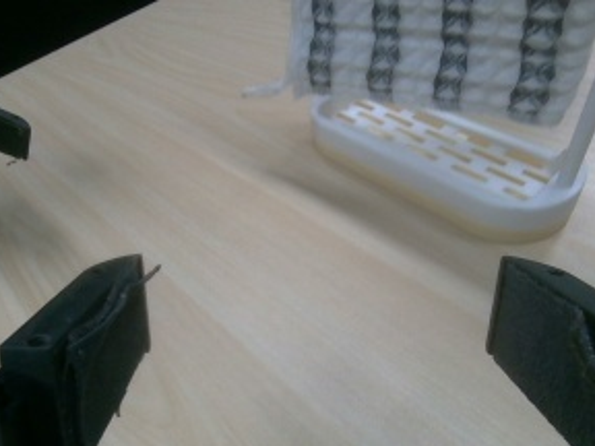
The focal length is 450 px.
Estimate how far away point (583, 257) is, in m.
0.213
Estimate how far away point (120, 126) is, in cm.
36.1
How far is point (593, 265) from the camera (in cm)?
20.9
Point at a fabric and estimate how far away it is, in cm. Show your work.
Position in the image: (461, 56)
Endpoints: (290, 61), (585, 61)
Apparent size = 585 − 290 = 295 px
Physical size ≈ 13.4 cm
Distance from the camera = focal length × physical size / apparent size = 450 × 13.4 / 295 = 20.4 cm
